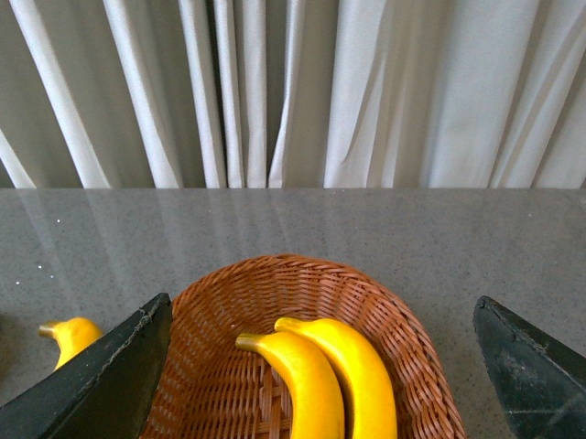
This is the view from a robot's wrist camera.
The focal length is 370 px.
Find the distance between the spot at [135, 178] and the camera. Use inches.
Answer: 28.1
The spot at [184, 359] — depth (inches)?
Answer: 12.9
Say how much deeper the spot at [392, 267] sits than the spot at [277, 258]. Use inches.
Answer: 3.5
